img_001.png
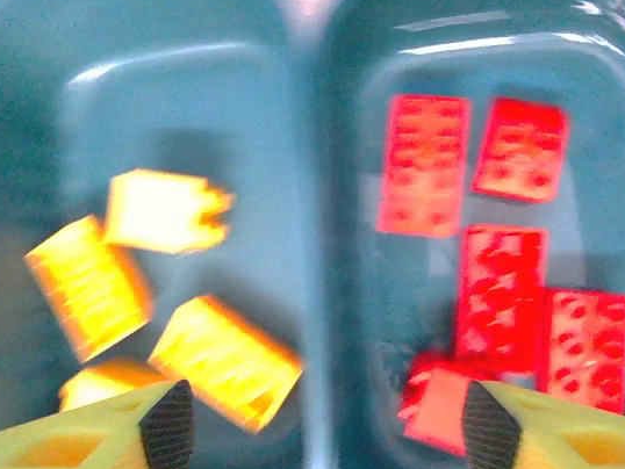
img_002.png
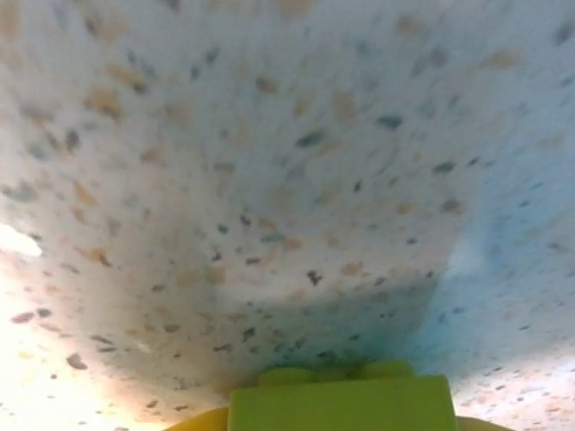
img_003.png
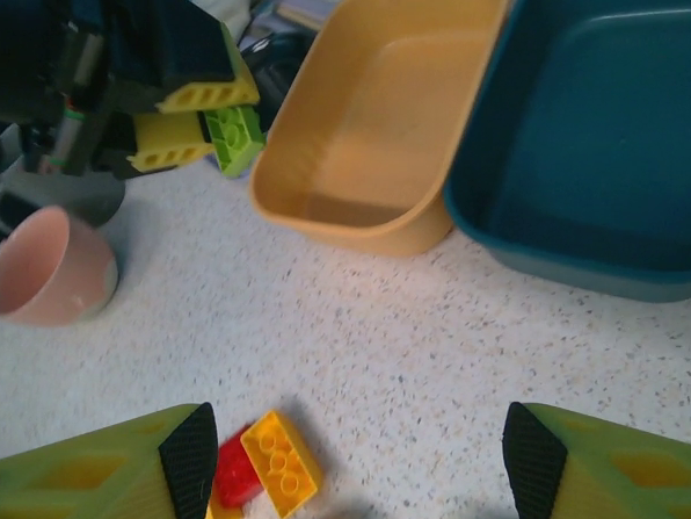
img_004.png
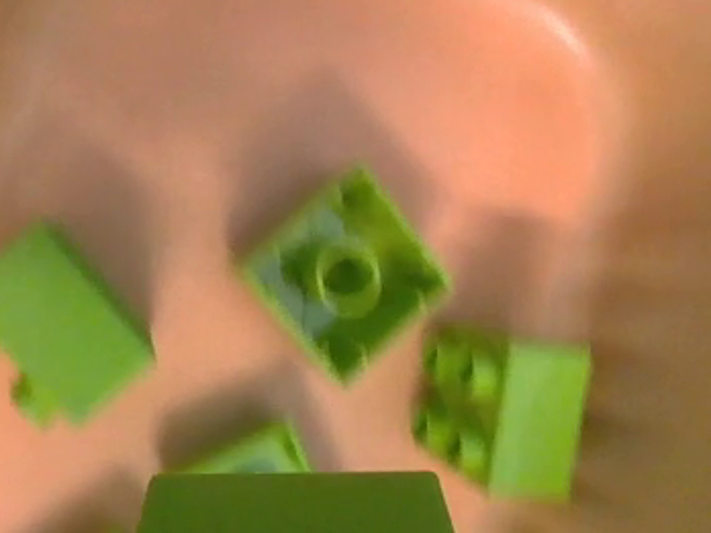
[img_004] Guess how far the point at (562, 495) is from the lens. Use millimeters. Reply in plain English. The camera is 167 millimeters from the point at (562, 495).
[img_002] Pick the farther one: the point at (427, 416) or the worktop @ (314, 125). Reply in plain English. The more distant is the point at (427, 416).
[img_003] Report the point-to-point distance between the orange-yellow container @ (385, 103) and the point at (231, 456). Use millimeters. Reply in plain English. ~315 millimeters
